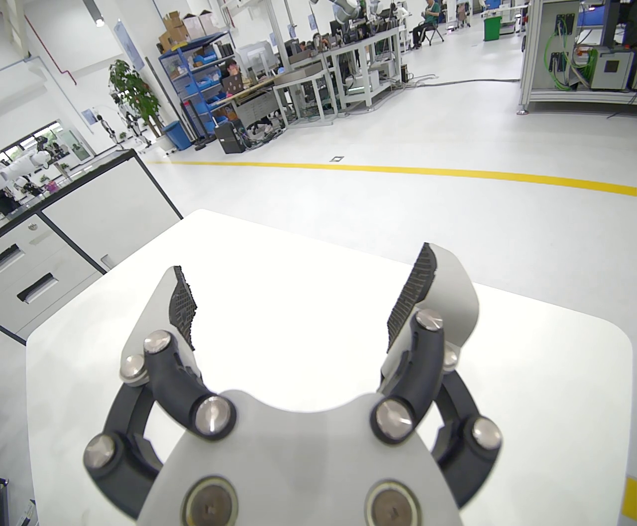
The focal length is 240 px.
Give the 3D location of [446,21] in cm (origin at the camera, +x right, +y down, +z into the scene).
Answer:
(381.7, -639.0, 603.2)

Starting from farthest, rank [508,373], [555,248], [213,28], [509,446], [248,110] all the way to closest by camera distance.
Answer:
[213,28], [248,110], [555,248], [508,373], [509,446]

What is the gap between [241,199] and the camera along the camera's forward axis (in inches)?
91.58

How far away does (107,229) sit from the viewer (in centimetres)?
84.7

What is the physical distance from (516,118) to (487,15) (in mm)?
5567

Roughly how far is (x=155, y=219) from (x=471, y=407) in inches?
44.79

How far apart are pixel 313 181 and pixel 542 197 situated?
1.62 m

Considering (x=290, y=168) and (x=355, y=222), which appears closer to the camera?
(x=355, y=222)

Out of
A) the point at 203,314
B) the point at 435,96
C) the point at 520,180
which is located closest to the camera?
the point at 203,314

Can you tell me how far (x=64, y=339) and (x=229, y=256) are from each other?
407mm

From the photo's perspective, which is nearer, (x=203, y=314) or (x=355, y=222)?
(x=203, y=314)

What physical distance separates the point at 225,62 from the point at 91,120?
3466 millimetres

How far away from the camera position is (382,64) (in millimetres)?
3387

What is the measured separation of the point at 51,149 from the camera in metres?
4.53

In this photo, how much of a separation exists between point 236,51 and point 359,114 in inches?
73.58

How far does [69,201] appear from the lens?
753 mm

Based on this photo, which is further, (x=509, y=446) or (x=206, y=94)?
(x=206, y=94)

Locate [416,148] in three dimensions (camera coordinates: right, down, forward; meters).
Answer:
(0.957, -0.933, 2.094)

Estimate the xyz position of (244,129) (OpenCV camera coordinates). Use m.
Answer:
(-0.952, -1.798, 3.460)

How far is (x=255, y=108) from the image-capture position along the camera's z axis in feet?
11.51

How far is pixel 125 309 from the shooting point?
1.719 feet

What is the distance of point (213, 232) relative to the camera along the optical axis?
680 millimetres

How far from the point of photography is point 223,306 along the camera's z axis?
1.468 feet
